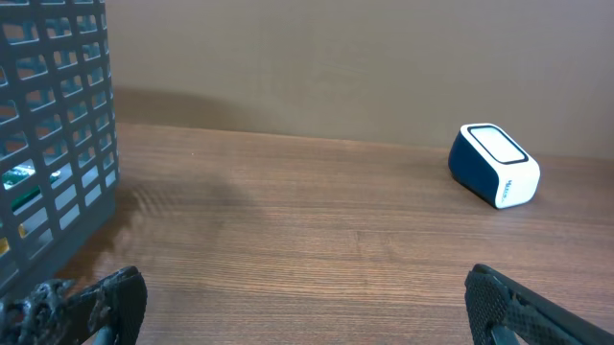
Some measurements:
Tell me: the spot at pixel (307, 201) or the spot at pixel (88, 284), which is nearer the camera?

The spot at pixel (88, 284)

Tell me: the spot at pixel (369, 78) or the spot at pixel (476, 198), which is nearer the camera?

The spot at pixel (476, 198)

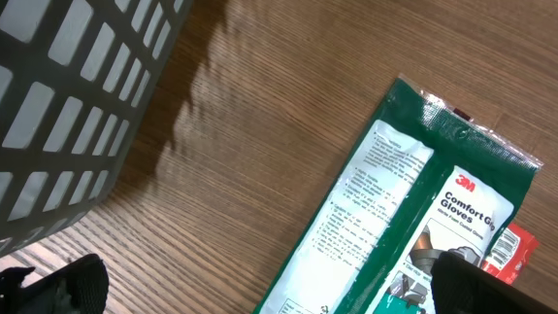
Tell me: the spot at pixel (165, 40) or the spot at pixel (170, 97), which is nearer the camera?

The spot at pixel (165, 40)

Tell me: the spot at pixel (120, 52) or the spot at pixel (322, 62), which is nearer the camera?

The spot at pixel (120, 52)

